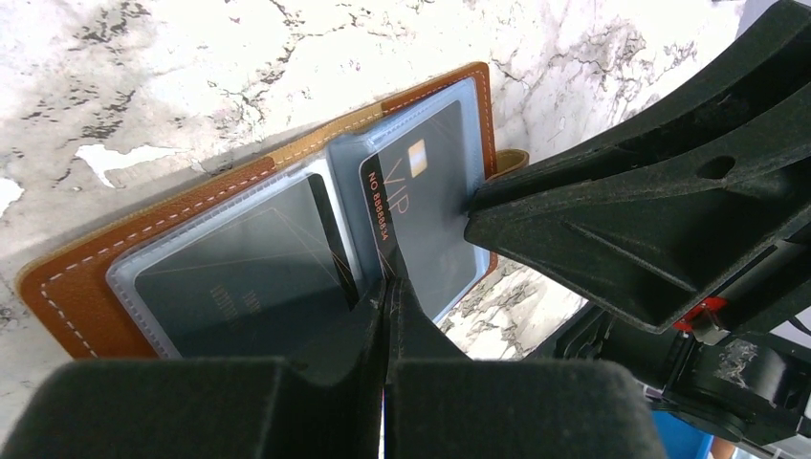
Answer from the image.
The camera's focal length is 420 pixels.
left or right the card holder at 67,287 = left
